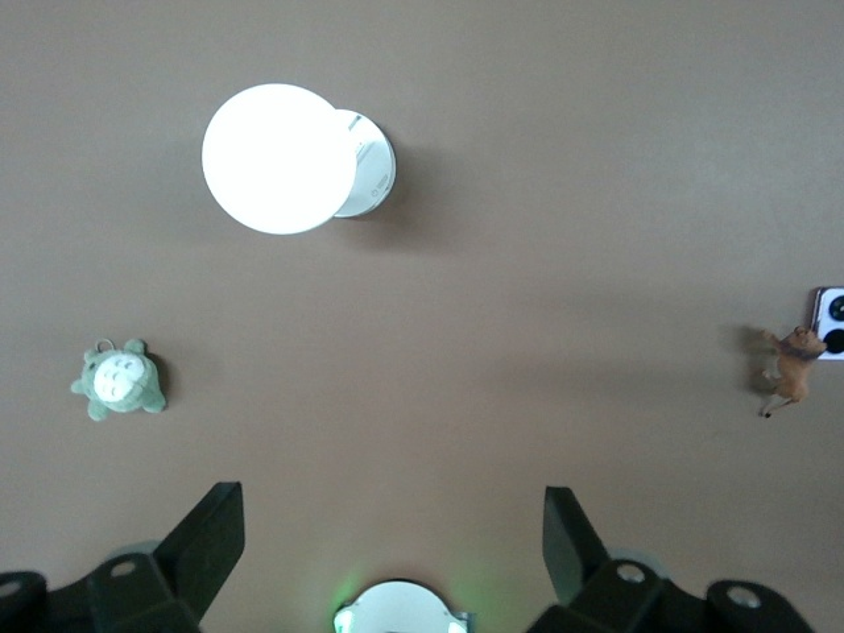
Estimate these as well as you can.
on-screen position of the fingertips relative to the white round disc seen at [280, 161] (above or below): Below.
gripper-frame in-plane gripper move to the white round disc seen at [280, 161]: 102 mm left; 165 mm up.
